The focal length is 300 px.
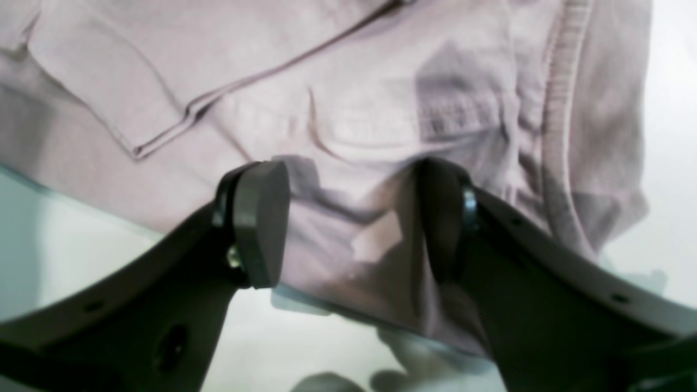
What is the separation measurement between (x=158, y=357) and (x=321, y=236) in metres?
0.069

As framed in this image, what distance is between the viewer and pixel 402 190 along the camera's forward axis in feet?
0.391

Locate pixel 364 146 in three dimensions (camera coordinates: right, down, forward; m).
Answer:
(0.005, -0.019, 0.111)

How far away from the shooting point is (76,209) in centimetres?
14.9

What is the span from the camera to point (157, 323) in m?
0.060

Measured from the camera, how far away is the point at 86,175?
145mm

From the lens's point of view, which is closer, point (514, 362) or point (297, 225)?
point (514, 362)

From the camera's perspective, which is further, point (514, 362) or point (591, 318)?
point (514, 362)

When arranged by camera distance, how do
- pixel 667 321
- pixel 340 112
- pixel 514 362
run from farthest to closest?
pixel 340 112
pixel 514 362
pixel 667 321

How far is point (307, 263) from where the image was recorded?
123 millimetres

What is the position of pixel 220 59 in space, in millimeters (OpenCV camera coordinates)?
(-58, -62, 134)

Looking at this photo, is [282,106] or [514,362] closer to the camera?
[514,362]

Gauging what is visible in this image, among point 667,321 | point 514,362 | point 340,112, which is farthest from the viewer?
point 340,112

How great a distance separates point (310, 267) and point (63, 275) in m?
0.137

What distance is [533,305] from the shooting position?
0.064m

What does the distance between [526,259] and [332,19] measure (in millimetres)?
122

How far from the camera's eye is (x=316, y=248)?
0.122m

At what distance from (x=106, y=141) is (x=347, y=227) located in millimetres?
126

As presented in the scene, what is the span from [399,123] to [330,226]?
0.048m

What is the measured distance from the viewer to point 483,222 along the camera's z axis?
81 mm

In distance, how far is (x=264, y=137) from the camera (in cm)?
11.9

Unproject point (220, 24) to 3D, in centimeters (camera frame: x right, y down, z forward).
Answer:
(-5.8, -7.7, 13.3)
